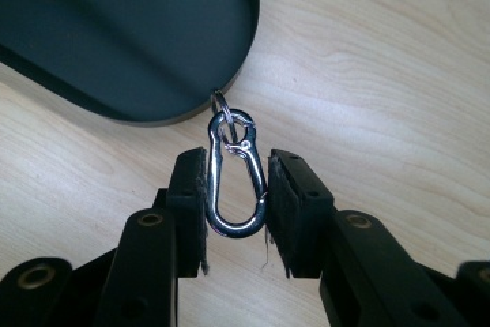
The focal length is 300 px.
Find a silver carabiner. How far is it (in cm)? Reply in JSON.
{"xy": [242, 149], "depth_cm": 9.5}
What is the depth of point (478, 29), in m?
0.22
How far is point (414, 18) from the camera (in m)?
0.22
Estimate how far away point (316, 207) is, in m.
0.07
